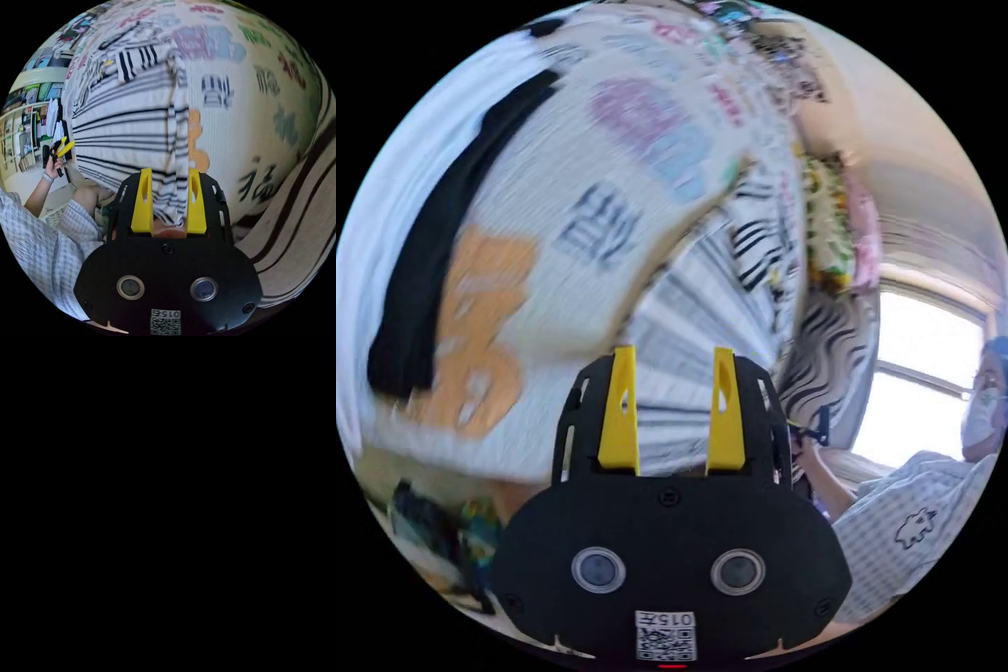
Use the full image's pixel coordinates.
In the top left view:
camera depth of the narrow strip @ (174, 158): 24 centimetres
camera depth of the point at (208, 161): 22 centimetres
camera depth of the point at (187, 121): 21 centimetres
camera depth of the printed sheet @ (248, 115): 16 centimetres
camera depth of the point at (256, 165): 18 centimetres
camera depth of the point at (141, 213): 7 centimetres
